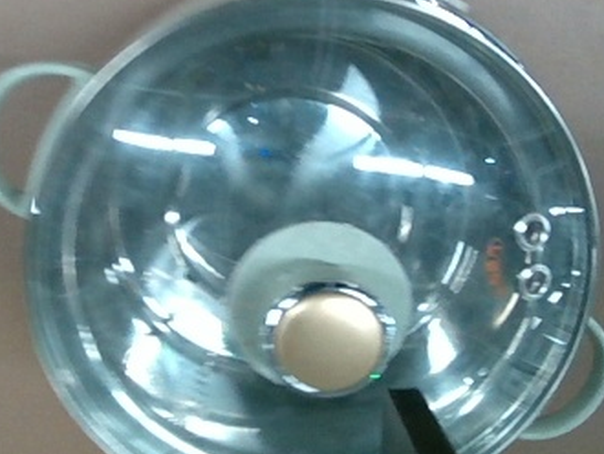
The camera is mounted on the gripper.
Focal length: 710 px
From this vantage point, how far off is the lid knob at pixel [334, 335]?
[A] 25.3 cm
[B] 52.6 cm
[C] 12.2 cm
[A] 25.3 cm
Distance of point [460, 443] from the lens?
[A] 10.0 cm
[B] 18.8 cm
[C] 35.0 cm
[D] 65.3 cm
[C] 35.0 cm
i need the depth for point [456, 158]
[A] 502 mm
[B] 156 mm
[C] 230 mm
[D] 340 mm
[D] 340 mm
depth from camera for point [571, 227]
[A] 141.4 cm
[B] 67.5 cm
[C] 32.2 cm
[C] 32.2 cm
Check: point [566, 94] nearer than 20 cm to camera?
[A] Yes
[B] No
[B] No
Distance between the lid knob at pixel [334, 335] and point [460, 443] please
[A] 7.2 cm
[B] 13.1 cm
[B] 13.1 cm
